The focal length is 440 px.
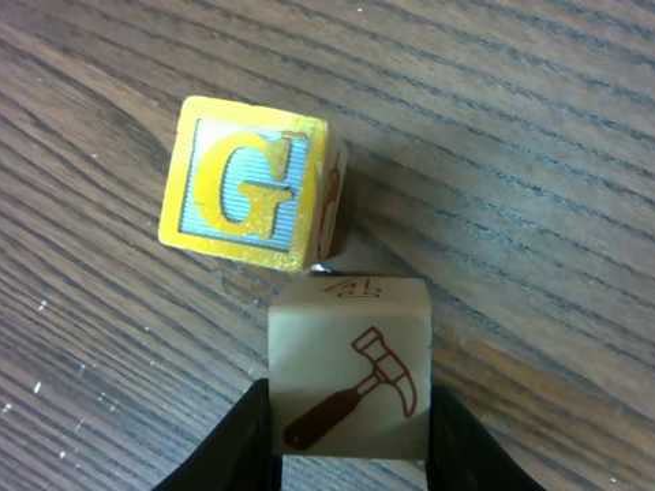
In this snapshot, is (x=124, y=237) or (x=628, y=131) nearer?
(x=628, y=131)

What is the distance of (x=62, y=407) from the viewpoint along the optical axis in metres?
0.127

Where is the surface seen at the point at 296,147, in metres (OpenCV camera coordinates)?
(-0.006, -0.018, 0.084)

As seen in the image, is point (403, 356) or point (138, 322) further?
point (138, 322)

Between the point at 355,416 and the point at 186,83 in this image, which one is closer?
the point at 355,416

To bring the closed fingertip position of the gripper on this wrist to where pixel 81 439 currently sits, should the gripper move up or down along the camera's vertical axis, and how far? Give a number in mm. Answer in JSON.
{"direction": "down", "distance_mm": 19}

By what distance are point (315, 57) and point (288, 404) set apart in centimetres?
8.4

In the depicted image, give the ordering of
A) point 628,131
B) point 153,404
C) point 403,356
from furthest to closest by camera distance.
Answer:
point 153,404
point 628,131
point 403,356

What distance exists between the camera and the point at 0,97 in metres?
0.128

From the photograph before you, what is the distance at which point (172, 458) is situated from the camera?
0.403ft

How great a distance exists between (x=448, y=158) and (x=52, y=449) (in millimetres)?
133

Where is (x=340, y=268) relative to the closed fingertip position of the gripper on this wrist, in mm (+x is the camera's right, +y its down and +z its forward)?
(-4, -29, 19)

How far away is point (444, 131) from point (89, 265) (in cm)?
10.1

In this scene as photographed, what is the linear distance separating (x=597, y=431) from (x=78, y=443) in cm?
13.7

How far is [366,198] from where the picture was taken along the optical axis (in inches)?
4.43

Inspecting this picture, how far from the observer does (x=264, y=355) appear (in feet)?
0.387

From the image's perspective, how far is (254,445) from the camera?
0.069m

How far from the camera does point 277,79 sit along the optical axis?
11.6cm

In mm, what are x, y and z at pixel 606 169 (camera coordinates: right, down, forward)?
(69, -19, 103)

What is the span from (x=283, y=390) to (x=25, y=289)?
8.8 centimetres

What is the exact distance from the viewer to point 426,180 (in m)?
0.110

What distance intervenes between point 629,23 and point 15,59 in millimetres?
161

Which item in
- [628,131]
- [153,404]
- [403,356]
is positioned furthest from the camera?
[153,404]

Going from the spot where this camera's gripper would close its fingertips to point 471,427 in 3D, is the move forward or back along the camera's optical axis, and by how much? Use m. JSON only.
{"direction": "back", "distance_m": 0.024}

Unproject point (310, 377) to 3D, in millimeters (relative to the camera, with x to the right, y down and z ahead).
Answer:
(-3, 24, 82)

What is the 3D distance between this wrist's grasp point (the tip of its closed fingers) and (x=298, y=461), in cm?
3.5

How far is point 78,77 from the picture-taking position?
0.124 metres
